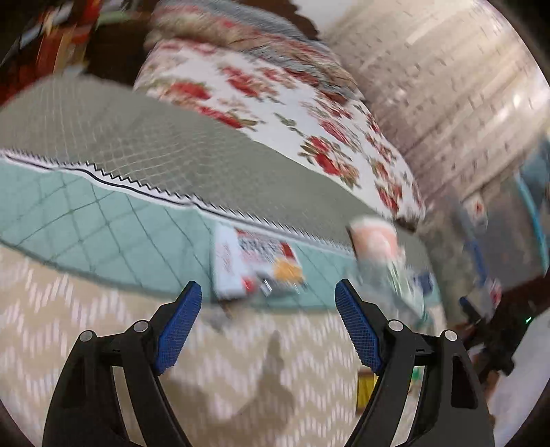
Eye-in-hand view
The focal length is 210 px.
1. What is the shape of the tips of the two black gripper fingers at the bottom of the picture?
The tips of the gripper fingers are rounded.
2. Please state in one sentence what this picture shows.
The picture shows two black gripper fingers above a fabric-covered surface with grey, teal, beige and floral sections, on which a small pink and white item lies, with more small objects to the right.
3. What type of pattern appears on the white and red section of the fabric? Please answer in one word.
Floral
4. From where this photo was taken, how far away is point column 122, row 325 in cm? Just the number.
10
